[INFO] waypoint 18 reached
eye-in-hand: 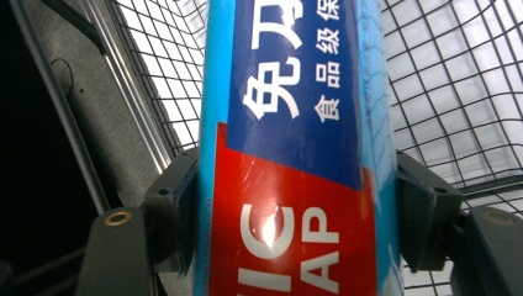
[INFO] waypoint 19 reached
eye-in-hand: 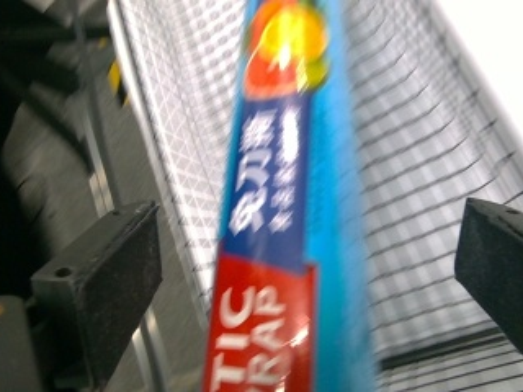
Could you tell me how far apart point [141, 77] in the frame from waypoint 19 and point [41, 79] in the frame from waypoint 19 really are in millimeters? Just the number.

1195

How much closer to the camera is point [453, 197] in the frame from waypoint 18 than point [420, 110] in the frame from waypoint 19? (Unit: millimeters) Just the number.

140

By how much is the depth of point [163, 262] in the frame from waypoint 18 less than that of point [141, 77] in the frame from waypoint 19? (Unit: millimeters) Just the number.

145

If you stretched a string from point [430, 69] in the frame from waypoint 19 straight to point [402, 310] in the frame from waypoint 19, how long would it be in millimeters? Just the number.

143

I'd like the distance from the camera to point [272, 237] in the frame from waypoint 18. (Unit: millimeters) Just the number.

60

